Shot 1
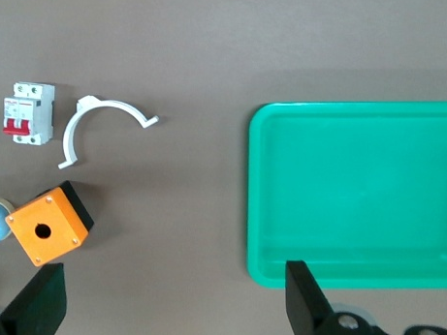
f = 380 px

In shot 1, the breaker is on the left.
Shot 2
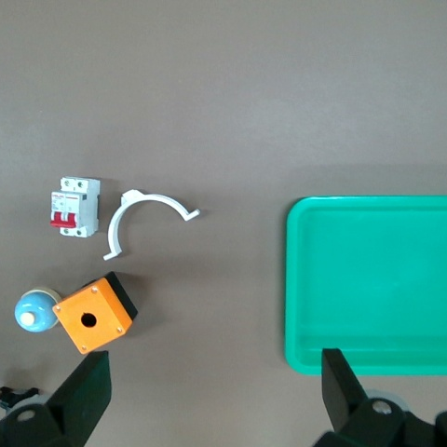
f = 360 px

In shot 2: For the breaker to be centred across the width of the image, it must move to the right.
